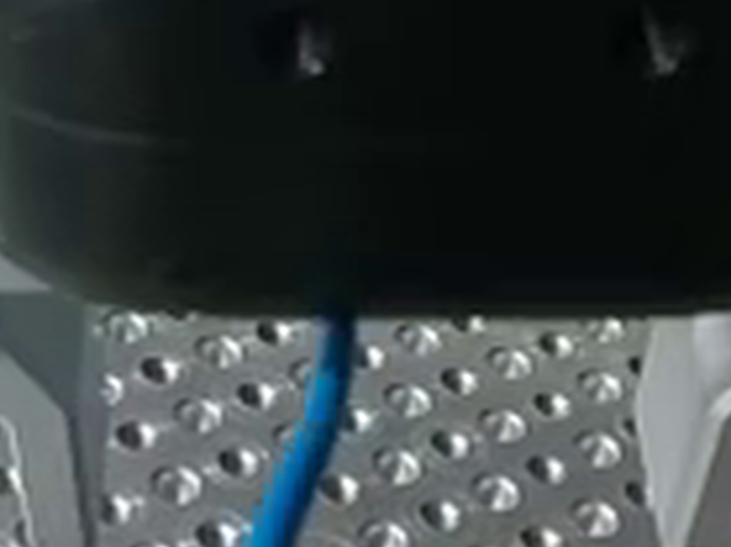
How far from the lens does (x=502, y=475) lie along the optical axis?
0.316m

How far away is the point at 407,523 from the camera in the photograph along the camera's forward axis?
0.984 feet

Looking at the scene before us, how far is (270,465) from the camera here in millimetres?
303

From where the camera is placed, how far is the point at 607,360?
352 mm

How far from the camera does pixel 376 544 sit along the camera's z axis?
0.298 metres

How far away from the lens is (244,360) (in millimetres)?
325

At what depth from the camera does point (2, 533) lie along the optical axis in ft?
0.902

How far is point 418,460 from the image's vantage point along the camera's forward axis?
1.030ft

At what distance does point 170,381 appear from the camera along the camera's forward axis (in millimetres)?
319

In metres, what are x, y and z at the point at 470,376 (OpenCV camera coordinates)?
(0.022, 0.022, 0.338)
